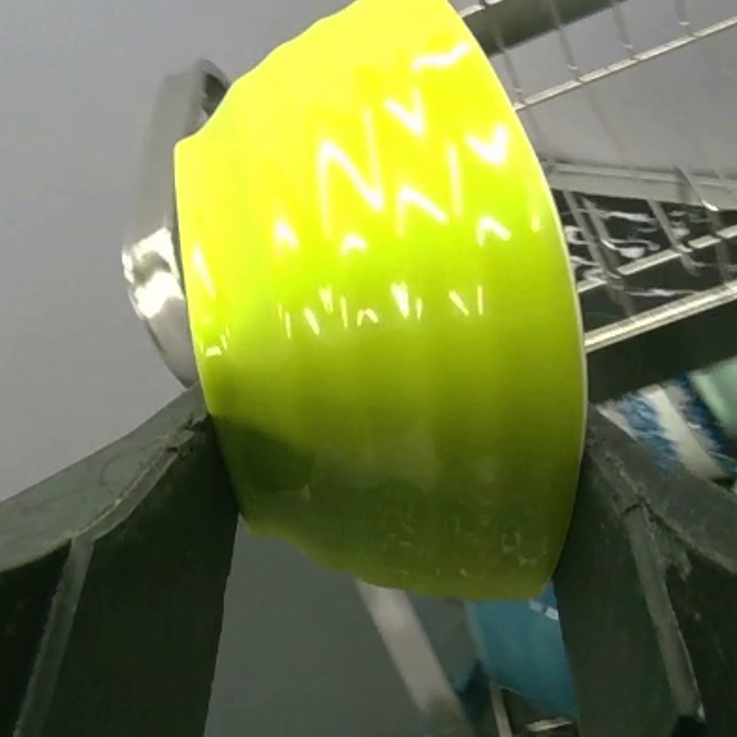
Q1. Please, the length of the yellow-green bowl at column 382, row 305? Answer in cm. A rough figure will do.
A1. Approx. 9 centimetres

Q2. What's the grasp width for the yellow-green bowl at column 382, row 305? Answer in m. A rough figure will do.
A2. Approx. 0.05 metres

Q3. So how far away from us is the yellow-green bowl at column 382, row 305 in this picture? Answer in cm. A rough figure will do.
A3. Approx. 10 centimetres

